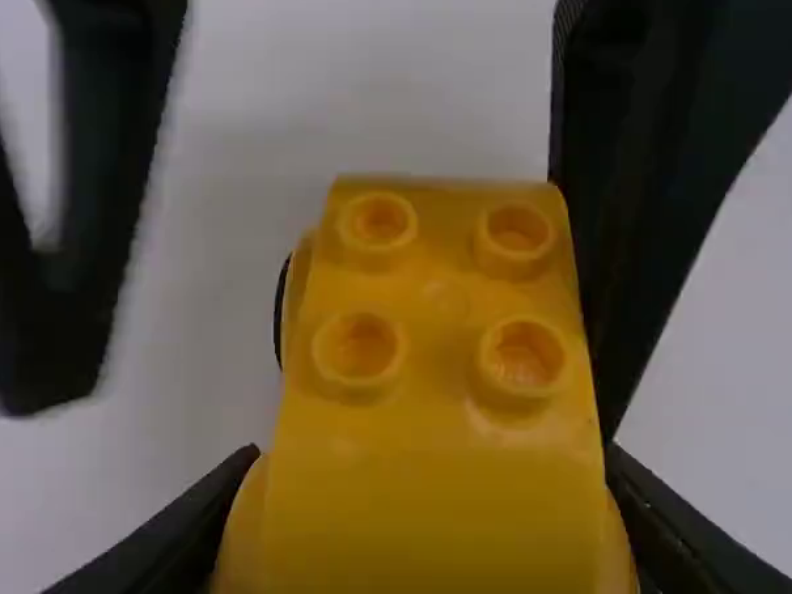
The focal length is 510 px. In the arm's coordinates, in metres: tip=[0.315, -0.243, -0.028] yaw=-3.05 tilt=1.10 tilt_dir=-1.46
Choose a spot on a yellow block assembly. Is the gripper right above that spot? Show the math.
Yellow block assembly: pixel (432, 463)
Where the gripper would land: (424, 470)
Offset right in the image ≈ 0.003 m
Offset up in the image ≈ -0.013 m
Image right, in the arm's axes = (cos(yaw), sin(yaw)) = (cos(-3.05), sin(-3.05)) = (-0.996, -0.091)
Image up, in the arm's axes = (-sin(yaw), cos(yaw)) = (0.091, -0.996)
Move = offset right × image right + offset up × image up = 0.003 × (-0.996, -0.091) + (-0.013) × (0.091, -0.996) = (-0.004, 0.013) m
Goal = tip + move = (0.315, -0.243) + (-0.004, 0.013) = (0.311, -0.230) m
Distance to move = √((-0.004)² + 0.013²) = 0.014 m
Lined up (within 0.02 m)? 0.014 < 0.02, so yes
